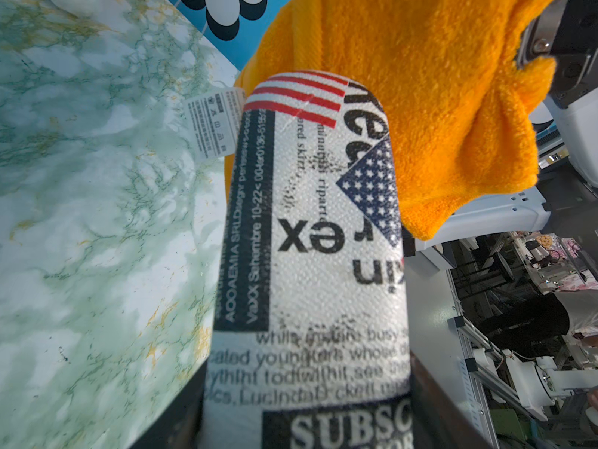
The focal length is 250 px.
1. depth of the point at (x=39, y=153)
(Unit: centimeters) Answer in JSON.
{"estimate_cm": 26.4}
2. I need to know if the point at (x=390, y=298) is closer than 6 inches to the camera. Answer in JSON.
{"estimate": true}
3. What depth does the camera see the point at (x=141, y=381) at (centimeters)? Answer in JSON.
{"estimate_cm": 24.2}
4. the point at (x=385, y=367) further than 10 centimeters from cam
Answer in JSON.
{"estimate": false}
